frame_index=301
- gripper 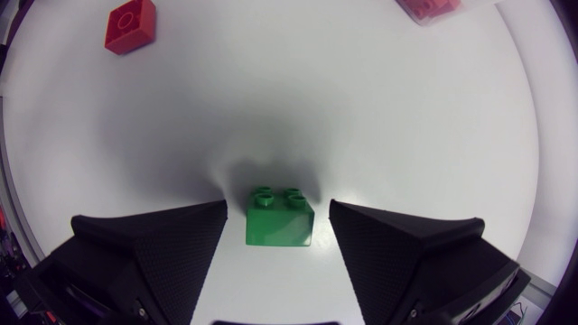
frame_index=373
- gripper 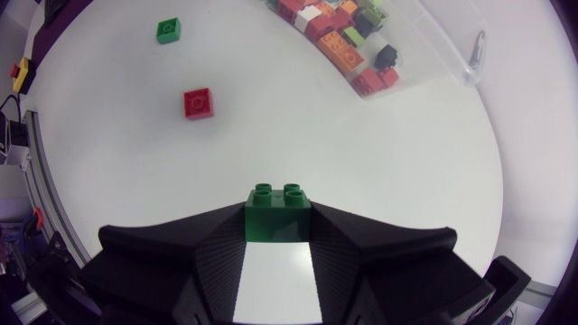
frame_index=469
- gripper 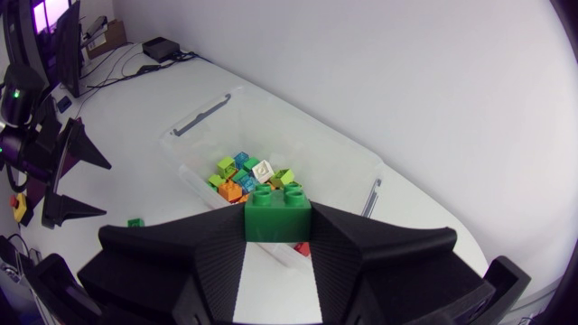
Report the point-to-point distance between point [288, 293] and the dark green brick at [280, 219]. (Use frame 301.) 8.4 cm.
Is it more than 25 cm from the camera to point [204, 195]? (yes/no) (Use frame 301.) No.
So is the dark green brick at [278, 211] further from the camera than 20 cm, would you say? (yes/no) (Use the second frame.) No.
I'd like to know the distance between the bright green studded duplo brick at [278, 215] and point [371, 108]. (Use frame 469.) 46.0 cm.
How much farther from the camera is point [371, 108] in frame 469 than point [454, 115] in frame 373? 16.2 cm.
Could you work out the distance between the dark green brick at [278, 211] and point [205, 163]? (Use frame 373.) 17.5 cm.
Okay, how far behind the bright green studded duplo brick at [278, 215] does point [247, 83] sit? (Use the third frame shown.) 58.0 cm.
